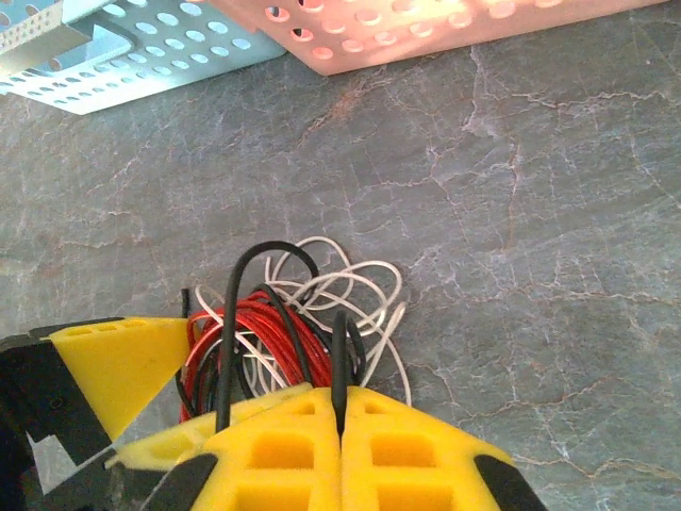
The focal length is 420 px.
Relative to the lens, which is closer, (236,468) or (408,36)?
(236,468)

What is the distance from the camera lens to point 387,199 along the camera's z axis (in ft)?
0.60

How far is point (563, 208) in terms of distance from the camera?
14.9 cm

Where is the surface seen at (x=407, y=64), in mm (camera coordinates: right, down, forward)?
(28, -84, 185)

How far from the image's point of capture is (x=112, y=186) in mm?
282

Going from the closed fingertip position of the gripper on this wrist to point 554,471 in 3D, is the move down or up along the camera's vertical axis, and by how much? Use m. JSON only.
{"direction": "down", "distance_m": 0.040}

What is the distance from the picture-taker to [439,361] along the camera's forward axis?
6.48 inches

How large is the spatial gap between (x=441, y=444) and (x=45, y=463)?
1.100 feet

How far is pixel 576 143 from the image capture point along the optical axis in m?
0.15

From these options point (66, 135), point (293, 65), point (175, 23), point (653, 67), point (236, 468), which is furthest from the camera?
point (66, 135)

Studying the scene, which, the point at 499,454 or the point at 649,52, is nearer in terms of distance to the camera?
the point at 499,454

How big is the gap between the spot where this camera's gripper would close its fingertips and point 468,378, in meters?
0.08

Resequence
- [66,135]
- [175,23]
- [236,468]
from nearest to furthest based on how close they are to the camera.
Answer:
1. [236,468]
2. [175,23]
3. [66,135]

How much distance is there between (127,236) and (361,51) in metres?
0.19

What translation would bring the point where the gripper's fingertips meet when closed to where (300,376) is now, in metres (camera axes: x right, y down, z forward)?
(-0.017, 0.013, 0.067)

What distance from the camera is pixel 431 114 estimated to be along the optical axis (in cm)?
17.7

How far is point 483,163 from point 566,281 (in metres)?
0.05

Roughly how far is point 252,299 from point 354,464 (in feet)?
0.45

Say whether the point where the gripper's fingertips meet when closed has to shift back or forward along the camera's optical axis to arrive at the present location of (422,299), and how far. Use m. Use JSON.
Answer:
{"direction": "forward", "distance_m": 0.077}

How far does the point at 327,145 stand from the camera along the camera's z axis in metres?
0.20

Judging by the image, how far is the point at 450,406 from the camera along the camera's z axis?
0.16 m

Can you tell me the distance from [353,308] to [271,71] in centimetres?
13.4

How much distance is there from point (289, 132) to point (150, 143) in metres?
0.11

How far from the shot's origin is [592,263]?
143 mm

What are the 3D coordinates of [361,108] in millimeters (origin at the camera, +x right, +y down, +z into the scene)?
(8, -67, 194)

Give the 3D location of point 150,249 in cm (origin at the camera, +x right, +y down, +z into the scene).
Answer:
(-12.0, -0.2, 25.6)

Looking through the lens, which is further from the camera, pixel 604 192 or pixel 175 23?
pixel 175 23
